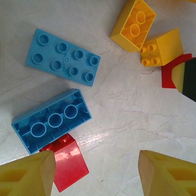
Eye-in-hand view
To bring the tool in line with the flat blue plate at (63, 57), nudge it left.
The Euclidean distance from the gripper fingertips to the blue brick at (50, 120) is 0.068 m.
The fingertips would come level with the flat blue plate at (63, 57) after a forward move of 0.076 m.
